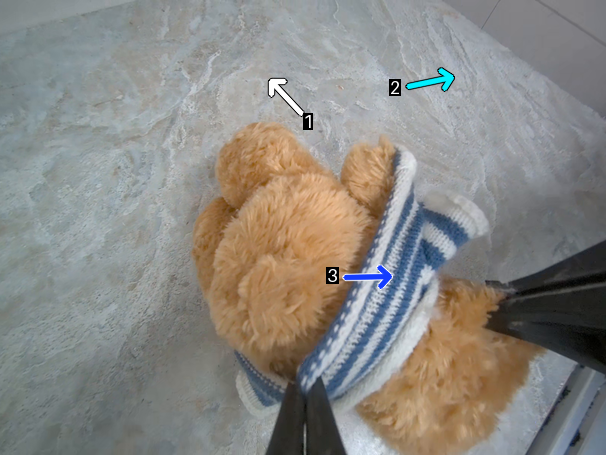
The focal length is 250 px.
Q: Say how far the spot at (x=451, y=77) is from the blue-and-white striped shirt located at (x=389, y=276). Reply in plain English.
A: The Euclidean distance from the spot at (x=451, y=77) to the blue-and-white striped shirt located at (x=389, y=276) measures 0.440m.
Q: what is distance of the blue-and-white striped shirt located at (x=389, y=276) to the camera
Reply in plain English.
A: The blue-and-white striped shirt located at (x=389, y=276) sits 0.110m from the camera.
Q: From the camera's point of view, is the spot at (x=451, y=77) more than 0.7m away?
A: No.
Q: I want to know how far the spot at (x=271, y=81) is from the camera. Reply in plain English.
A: The spot at (x=271, y=81) is at a depth of 0.367m.
